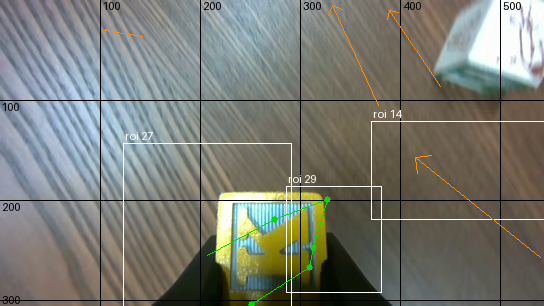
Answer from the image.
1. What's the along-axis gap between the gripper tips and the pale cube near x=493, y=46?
The along-axis distance from the fingertips to the pale cube near x=493, y=46 works out to 4.5 centimetres.
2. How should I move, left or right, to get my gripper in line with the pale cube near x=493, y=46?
To grasp the pale cube near x=493, y=46, the jaws have to slide right.
